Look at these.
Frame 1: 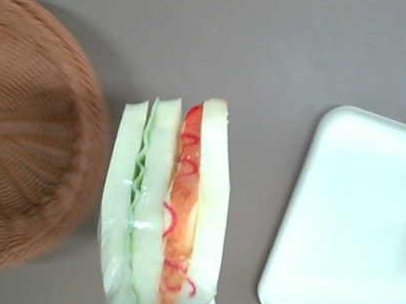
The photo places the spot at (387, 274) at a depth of 0.480 m.
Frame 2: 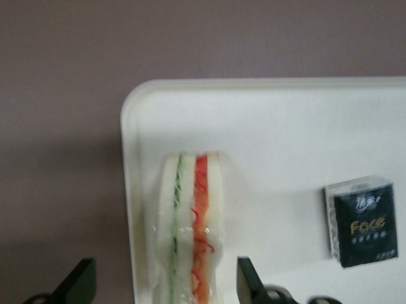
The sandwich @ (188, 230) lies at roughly 0.195 m from the camera.
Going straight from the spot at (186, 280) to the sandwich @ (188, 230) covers 0.033 m.
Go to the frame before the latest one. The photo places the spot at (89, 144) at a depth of 0.389 m.
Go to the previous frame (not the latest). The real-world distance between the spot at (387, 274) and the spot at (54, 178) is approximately 0.414 m.
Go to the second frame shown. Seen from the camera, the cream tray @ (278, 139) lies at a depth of 0.251 m.
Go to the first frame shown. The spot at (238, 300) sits 0.479 m from the camera.
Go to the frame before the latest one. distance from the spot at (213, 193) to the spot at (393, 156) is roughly 0.392 m
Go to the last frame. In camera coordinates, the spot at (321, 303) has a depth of 0.100 m.
